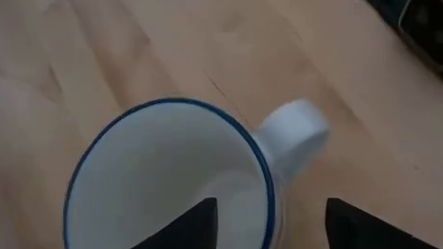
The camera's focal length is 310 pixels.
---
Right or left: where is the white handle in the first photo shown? Right.
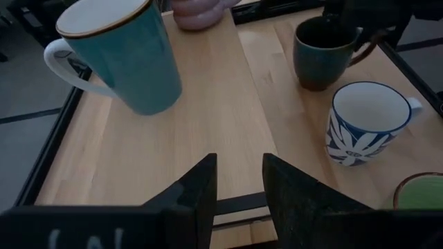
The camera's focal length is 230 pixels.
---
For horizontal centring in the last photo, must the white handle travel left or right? Left.
